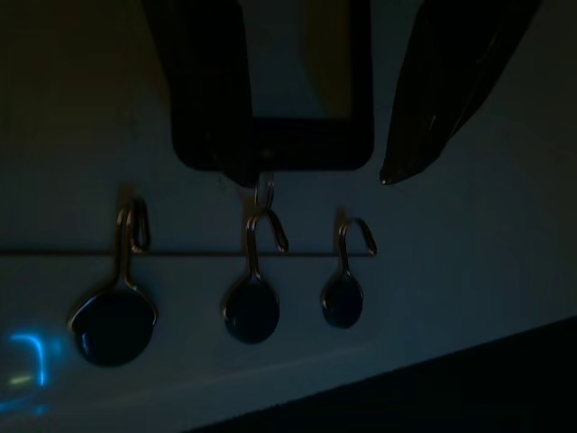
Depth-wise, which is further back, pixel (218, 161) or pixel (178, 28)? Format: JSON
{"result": "pixel (218, 161)"}
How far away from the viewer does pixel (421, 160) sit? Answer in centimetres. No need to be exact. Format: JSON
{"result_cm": 9}
